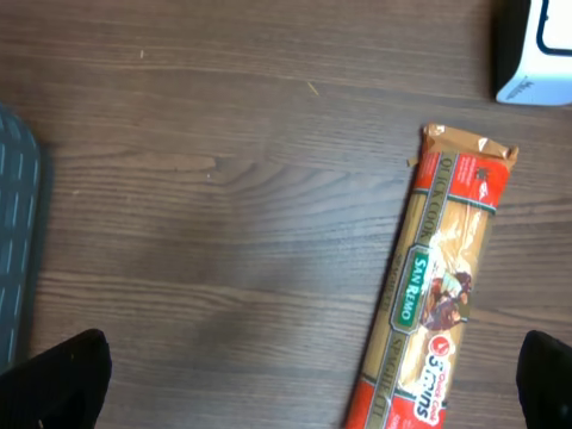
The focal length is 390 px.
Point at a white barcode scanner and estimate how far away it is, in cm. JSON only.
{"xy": [558, 35], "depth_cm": 34.5}
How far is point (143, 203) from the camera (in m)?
0.38
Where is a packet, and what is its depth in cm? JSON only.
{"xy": [467, 162], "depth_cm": 35.9}
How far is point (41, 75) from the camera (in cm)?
37.8
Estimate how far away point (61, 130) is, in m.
0.38
